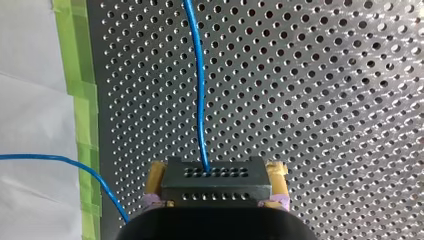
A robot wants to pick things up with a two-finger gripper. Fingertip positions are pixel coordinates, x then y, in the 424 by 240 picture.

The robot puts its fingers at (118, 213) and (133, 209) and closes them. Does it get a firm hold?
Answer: No

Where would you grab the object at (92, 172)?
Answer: [[89, 180], [102, 160]]

